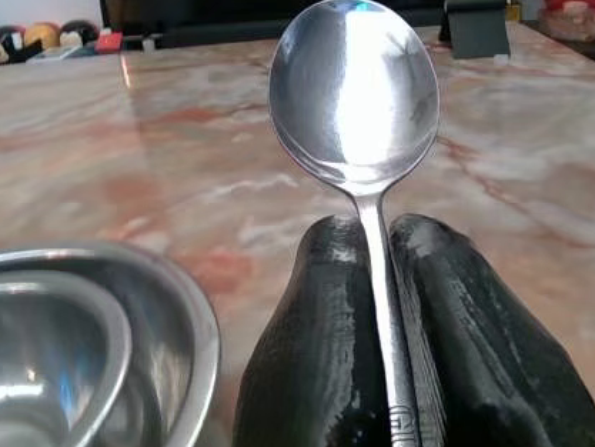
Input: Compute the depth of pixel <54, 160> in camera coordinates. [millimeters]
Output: Approximately 478 millimeters.
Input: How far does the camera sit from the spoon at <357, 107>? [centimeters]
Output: 12 centimeters or so.
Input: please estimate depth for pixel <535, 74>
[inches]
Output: The depth is 22 inches.
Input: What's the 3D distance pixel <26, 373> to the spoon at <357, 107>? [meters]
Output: 0.17 meters
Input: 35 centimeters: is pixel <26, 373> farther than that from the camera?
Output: no
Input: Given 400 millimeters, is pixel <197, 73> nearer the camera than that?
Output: no
